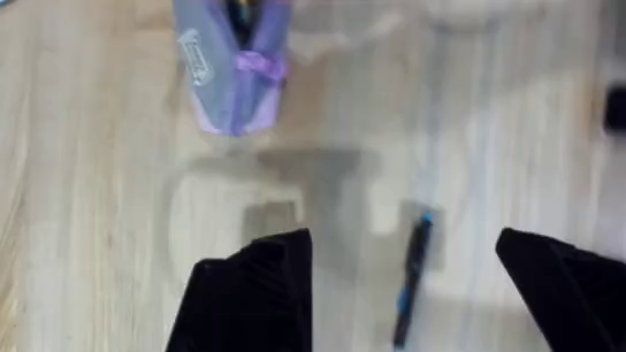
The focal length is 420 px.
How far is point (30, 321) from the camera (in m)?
0.400
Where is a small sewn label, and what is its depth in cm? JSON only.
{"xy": [201, 70], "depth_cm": 33.6}
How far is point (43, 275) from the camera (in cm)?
39.9
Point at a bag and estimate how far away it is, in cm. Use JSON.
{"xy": [237, 73], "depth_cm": 31.2}
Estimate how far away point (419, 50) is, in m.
0.400
